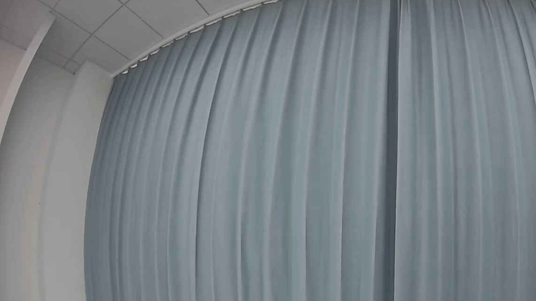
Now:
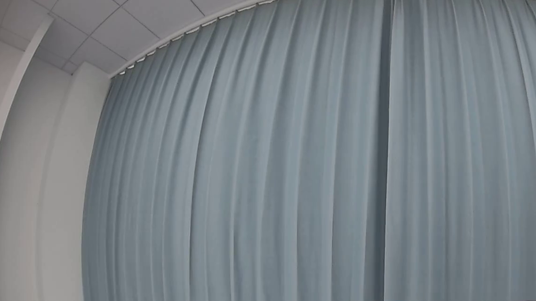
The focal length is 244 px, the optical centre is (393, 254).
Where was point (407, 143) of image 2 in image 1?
[416, 143]
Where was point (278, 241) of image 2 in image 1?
[286, 242]
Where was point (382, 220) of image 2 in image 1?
[392, 220]
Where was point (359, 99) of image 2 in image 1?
[367, 99]
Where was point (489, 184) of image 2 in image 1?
[498, 185]
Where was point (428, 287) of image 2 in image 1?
[437, 288]
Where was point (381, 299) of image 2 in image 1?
[393, 300]
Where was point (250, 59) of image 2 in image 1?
[256, 58]
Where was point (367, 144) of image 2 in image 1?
[376, 144]
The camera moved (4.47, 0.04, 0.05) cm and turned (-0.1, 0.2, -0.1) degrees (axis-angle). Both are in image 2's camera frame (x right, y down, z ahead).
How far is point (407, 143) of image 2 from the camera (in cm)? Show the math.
Same point in image 1: (416, 143)
Lens distortion: too large to triangulate
Depth by eye ≈ 119.0 cm
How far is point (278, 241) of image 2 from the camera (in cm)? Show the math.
Same point in image 1: (286, 242)
Lens distortion: too large to triangulate
Depth by eye ≈ 124.1 cm
